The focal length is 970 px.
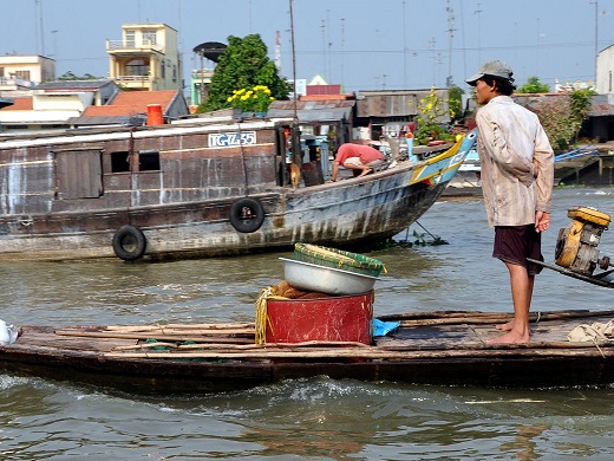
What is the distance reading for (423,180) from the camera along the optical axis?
44.4 feet

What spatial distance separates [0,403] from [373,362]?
7.97ft

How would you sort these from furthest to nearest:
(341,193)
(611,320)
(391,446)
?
(341,193), (611,320), (391,446)

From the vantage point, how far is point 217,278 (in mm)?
12116

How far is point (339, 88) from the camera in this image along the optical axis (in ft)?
152

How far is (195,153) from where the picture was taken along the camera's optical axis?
45.0ft

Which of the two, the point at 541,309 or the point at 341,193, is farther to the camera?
the point at 341,193

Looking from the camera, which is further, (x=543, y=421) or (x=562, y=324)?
(x=562, y=324)

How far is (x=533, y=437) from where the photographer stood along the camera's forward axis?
5235 millimetres

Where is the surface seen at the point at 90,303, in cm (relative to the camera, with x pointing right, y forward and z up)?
(-237, 1053, -79)

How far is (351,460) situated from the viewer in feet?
16.3

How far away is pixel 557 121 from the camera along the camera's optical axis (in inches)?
1328

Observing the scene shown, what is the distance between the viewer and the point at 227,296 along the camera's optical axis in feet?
34.9

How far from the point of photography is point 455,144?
1320 cm

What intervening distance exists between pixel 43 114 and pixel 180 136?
1958 cm

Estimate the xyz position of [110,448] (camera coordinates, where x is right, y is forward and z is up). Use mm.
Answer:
(-1087, 5309, -1205)

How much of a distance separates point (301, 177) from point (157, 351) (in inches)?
337

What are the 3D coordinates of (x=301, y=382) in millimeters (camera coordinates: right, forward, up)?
(-32, 5865, -925)

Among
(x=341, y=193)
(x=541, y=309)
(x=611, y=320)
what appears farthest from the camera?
(x=341, y=193)

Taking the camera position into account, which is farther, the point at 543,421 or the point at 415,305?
the point at 415,305

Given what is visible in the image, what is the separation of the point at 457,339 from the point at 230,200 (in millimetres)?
7657

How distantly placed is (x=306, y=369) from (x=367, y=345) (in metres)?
0.41

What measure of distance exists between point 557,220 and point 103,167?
11.1 m
